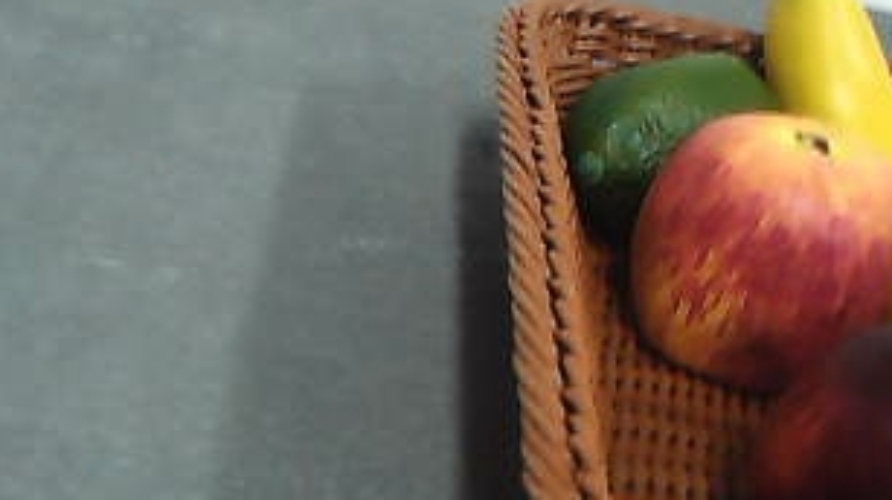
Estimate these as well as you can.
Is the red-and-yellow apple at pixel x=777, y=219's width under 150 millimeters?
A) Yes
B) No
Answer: A
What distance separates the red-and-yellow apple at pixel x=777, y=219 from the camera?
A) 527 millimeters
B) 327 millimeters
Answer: B
